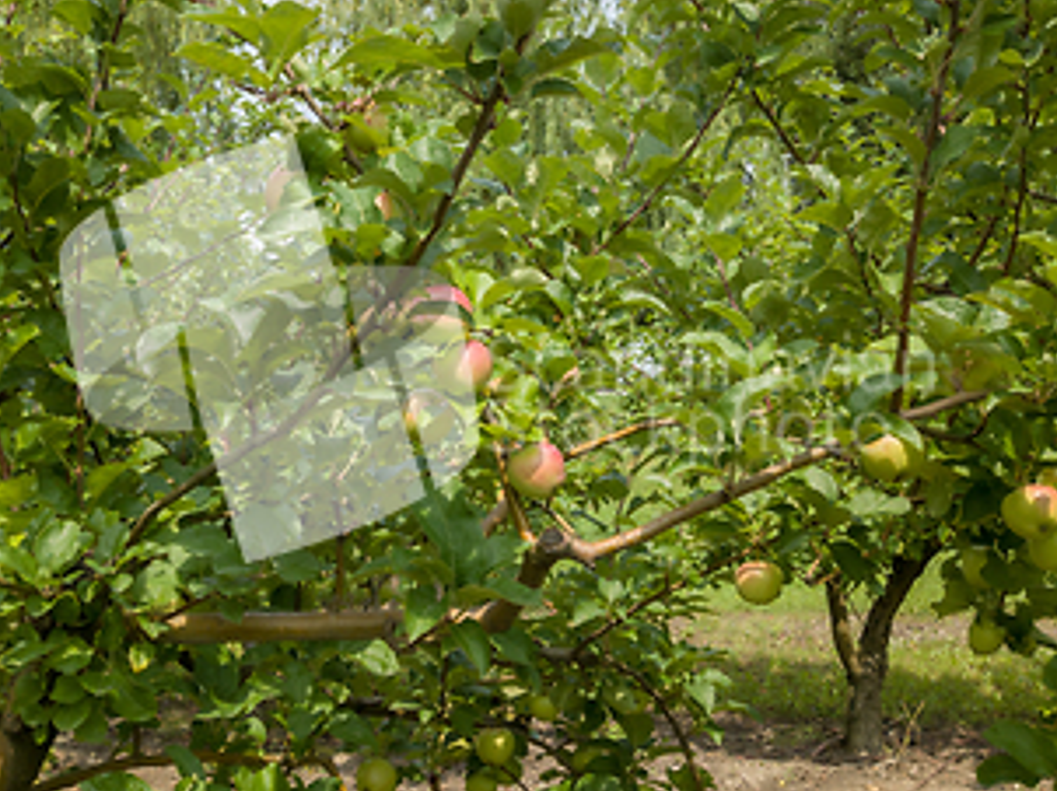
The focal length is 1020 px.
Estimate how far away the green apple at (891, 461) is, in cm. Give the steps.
Opposite edges: (859, 458), (916, 458)
Actual span ≈ 6.5 cm
Span in pixels = 916 - 859 = 57 px
Depth = focal length · actual span / span in pixels = 1020 · 6.5 / 57 = 116.3 cm
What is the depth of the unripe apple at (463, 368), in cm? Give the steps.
Opposite edges: (440, 372), (491, 372)
Actual span ≈ 5.9 cm
Span in pixels = 491 - 440 = 51 px
Depth = focal length · actual span / span in pixels = 1020 · 5.9 / 51 = 118.0 cm
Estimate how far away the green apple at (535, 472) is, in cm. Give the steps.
Opposite edges: (505, 469), (566, 469)
Actual span ≈ 7.2 cm
Span in pixels = 566 - 505 = 61 px
Depth = focal length · actual span / span in pixels = 1020 · 7.2 / 61 = 120.4 cm
